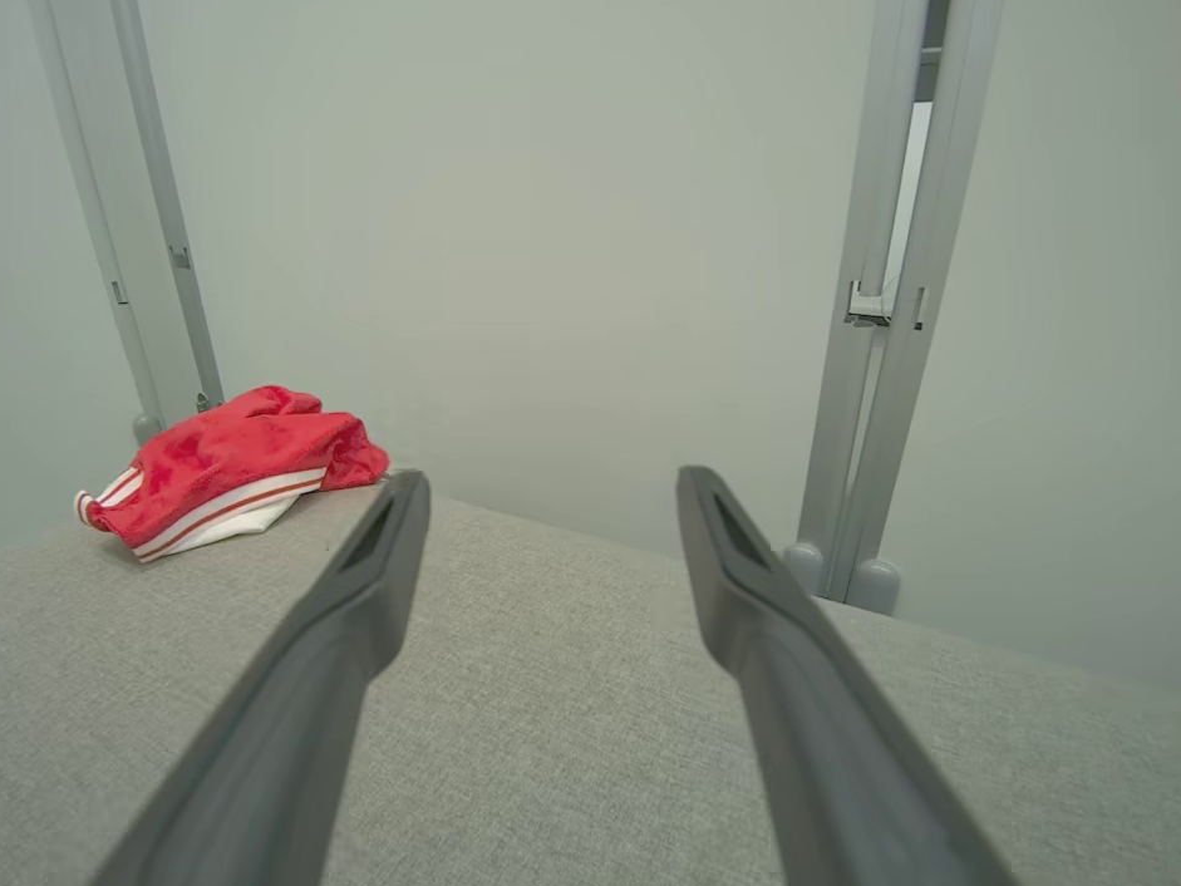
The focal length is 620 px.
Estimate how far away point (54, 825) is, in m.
0.23
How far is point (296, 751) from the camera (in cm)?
6.3
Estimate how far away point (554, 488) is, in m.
0.77
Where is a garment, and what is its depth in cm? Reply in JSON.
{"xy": [220, 473], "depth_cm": 42.1}
